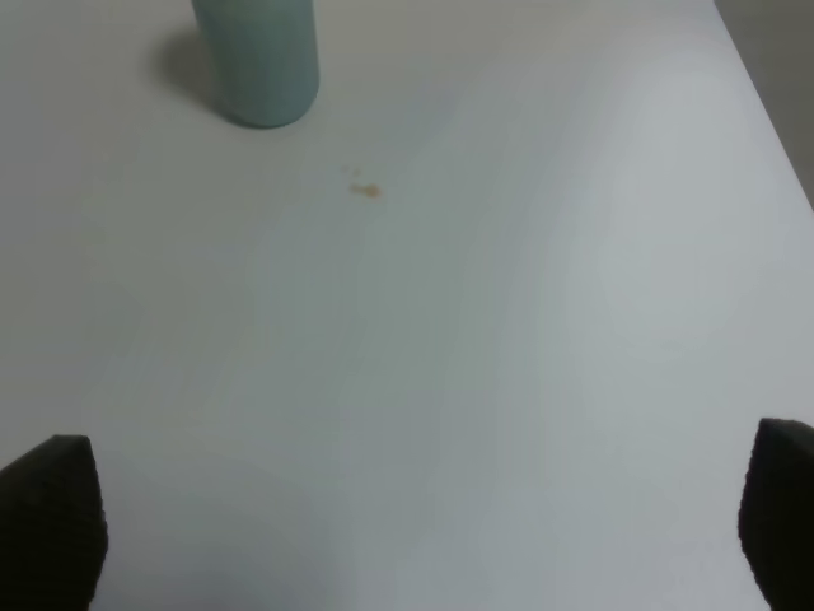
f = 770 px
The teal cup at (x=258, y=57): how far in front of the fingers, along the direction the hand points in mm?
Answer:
about 359 mm
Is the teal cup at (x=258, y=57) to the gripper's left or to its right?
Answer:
left
